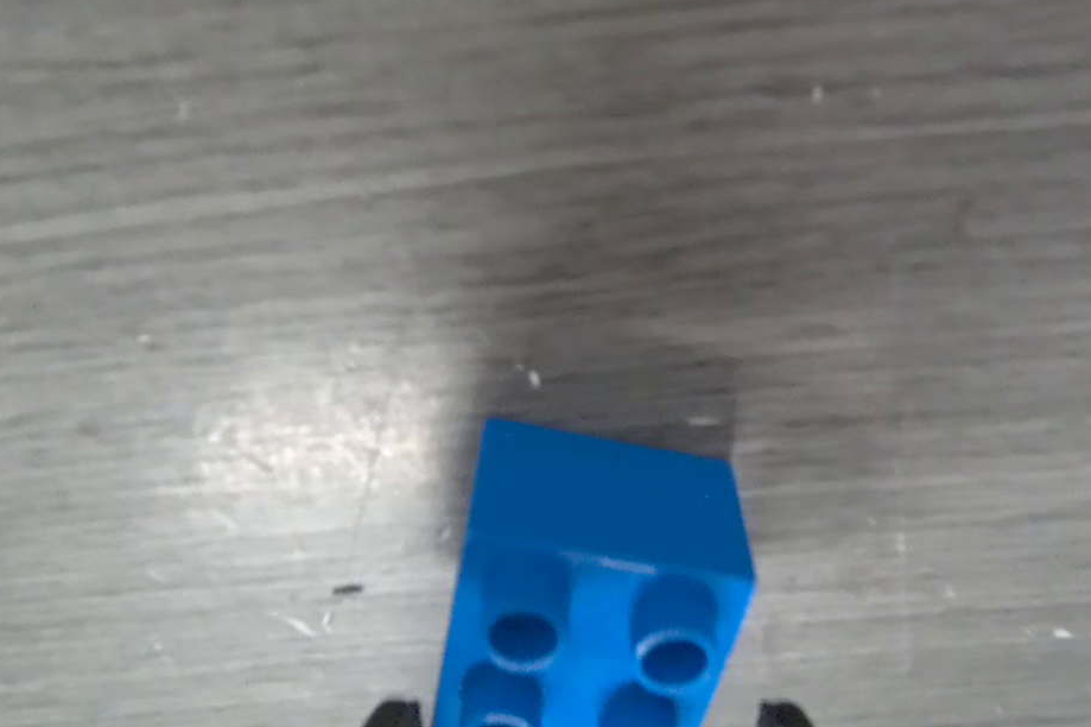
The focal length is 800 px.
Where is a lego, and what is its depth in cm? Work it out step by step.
Position in the image: (604, 568)
Edges: (443, 666), (706, 713)
Apparent size = sqrt((706 - 443)^2 + (713 - 666)^2) = 267 px
Real size ≈ 3.0 cm
Depth = focal length * real size / apparent size = 800 * 3.0 / 267 = 9.0 cm
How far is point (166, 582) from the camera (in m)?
0.110
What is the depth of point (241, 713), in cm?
12.1
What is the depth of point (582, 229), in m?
0.087
